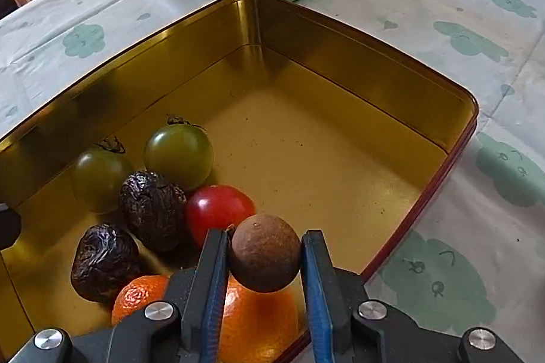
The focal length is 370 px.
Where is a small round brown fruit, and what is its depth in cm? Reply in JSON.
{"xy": [264, 252], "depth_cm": 10.5}
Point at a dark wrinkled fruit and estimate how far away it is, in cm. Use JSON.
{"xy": [154, 203], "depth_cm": 15.5}
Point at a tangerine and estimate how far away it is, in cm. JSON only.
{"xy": [260, 325], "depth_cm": 12.1}
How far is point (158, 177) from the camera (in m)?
0.16
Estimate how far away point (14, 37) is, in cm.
34.5
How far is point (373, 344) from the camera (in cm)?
6.8
